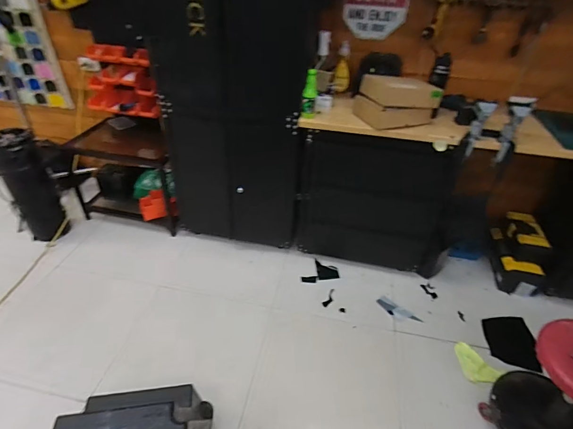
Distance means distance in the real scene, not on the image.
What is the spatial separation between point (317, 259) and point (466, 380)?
0.92 m

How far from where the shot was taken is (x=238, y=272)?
1992 mm

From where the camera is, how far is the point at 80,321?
5.902ft

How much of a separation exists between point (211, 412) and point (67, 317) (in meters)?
0.98

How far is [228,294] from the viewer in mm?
1876

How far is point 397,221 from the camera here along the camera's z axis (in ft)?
5.93

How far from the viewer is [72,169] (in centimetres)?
212.5

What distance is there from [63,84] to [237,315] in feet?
6.28

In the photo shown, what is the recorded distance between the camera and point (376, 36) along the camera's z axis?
174.7 centimetres

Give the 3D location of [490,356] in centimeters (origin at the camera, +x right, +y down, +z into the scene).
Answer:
(93.0, 64.8, 159.0)

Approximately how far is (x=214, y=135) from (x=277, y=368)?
3.648 feet

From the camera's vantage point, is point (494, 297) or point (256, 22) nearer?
point (256, 22)

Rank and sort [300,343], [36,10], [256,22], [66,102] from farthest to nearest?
1. [66,102]
2. [36,10]
3. [300,343]
4. [256,22]

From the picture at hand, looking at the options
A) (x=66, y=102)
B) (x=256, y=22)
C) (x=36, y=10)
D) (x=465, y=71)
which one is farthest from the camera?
(x=66, y=102)

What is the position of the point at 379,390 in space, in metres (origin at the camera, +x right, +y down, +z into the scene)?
(0.379, 0.721, 1.424)

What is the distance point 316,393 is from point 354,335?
1.046 feet

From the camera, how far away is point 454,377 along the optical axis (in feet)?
4.78

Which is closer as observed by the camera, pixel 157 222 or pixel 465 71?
pixel 465 71

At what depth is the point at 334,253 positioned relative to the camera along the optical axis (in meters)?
2.06

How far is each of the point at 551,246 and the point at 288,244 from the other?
1.38 m

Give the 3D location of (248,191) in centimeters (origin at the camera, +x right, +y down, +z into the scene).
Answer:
(-19.7, -11.9, 180.3)

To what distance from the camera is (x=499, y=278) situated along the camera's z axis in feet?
6.13
